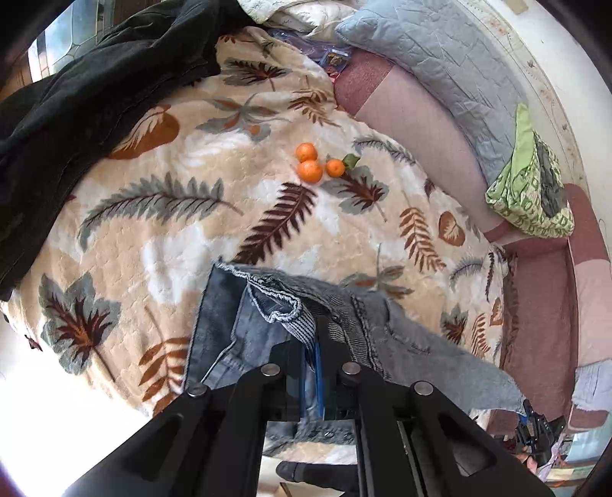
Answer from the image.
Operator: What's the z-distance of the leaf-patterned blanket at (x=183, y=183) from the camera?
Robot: 27.0 centimetres
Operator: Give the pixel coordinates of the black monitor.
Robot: No black monitor visible
